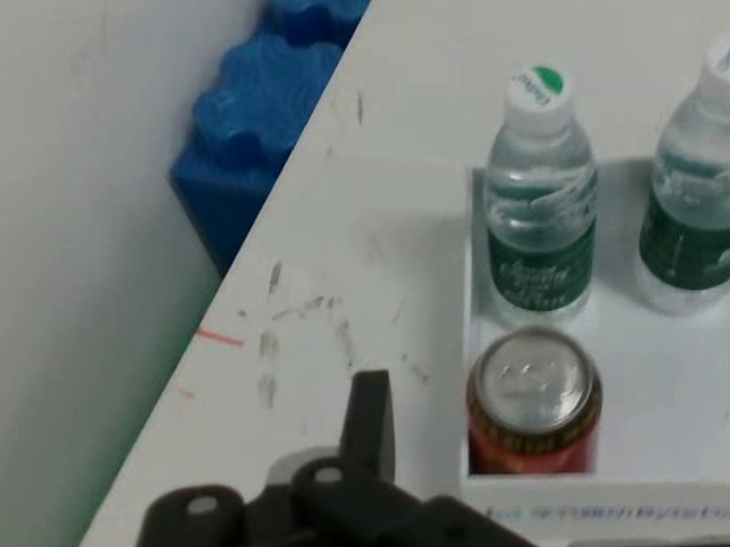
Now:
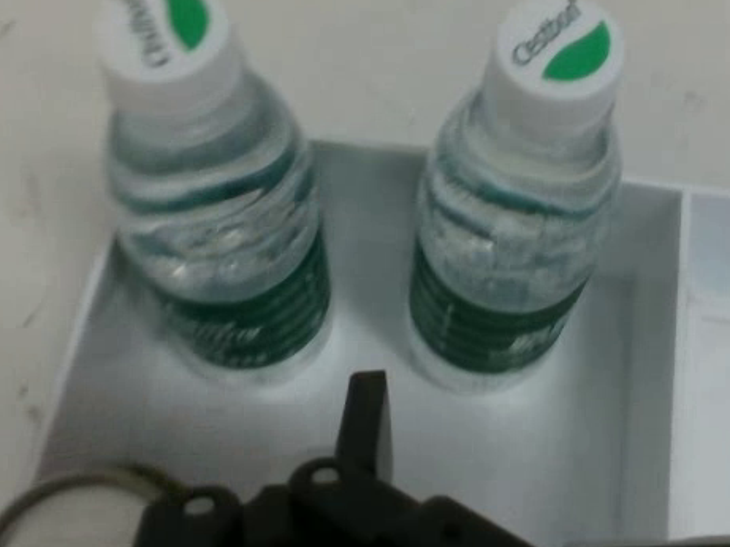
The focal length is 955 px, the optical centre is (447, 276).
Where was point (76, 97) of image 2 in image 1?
[385, 186]
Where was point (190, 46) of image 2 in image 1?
[555, 93]
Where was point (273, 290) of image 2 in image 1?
[578, 241]
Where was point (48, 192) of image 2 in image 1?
[384, 243]
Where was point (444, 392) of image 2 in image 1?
[669, 318]
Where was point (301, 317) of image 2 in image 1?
[585, 267]
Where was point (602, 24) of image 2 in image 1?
out of view
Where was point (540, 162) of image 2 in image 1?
out of view
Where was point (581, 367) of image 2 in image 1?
out of view
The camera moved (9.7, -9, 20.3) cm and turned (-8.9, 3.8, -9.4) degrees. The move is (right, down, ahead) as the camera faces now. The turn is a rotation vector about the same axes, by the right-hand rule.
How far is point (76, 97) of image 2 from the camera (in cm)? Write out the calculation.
Same point in image 1: (385, 186)
Lens distortion: small
With the camera's turn undone = (385, 186) rotated by (8.9, -3.8, 9.4) degrees = (347, 18)
Parallax in x = 347 − 76 = 271 px
Pixels from centre = 347 − 447 = -100 px
Depth = (focal length × move right − pixels from centre × move ahead) / parallax = (955 × 9.7 − (-100) × 20.3) / 271 = (9263.5 − (-2030)) / 271 = 11293.5 / 271 = 41.7 cm
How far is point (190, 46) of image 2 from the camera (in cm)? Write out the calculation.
Same point in image 1: (555, 93)
Lens distortion: small
With the camera's turn undone = (555, 93) rotated by (8.9, -3.8, 9.4) degrees = (536, -48)
Parallax in x = 536 − 190 = 346 px
Pixels from centre = 536 − 447 = 89 px
Depth = (focal length × move right − pixels from centre × move ahead) / parallax = (955 × 9.7 − 89 × 20.3) / 346 = (9263.5 − 1806.7) / 346 = 7456.8 / 346 = 21.6 cm
